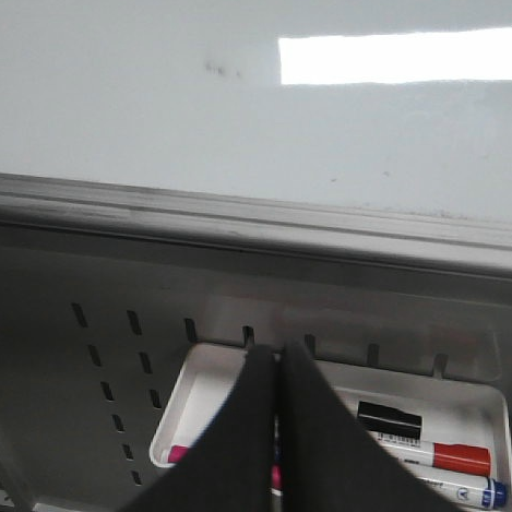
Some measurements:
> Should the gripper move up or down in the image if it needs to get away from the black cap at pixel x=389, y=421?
up
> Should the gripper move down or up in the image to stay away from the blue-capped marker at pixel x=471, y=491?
up
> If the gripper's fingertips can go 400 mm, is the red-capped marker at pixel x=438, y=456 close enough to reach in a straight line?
yes
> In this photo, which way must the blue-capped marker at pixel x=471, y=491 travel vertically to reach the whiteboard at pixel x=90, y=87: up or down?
up
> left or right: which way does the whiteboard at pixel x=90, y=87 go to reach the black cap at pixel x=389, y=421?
right
